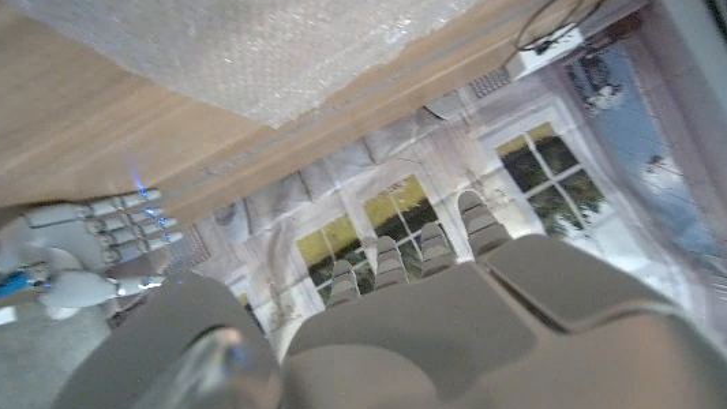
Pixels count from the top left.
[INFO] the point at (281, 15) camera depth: 26 centimeters
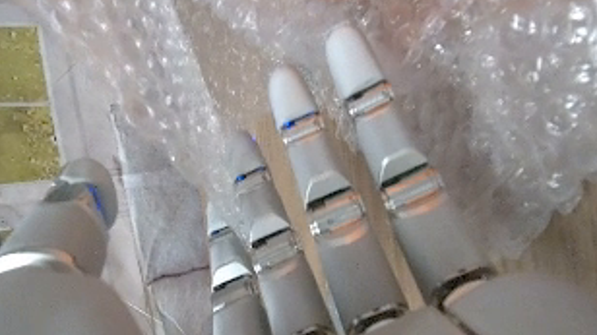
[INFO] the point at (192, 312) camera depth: 47 centimeters
